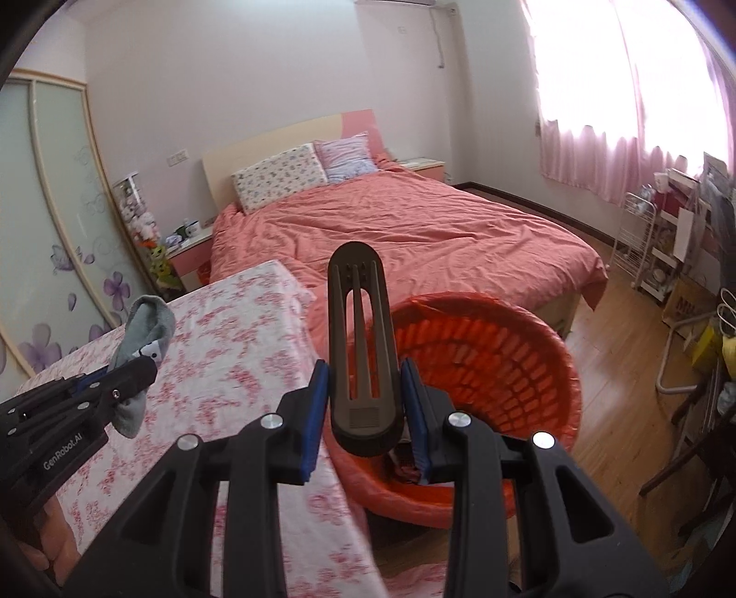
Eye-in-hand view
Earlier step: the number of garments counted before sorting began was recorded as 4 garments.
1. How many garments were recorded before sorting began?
4 garments
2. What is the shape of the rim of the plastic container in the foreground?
Round
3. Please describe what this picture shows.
A robotic gripper is positioned in front of a red basket in a bedroom, beside a surface draped in floral cloth, while another gripper at the left holds a grey cloth item.
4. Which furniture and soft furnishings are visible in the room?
A bed, pillows, bedside tables, curtains and a wardrobe with sliding doors are visible.
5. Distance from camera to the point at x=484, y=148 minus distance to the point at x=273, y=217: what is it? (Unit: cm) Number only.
84.2
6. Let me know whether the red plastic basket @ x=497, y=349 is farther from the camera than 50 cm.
no
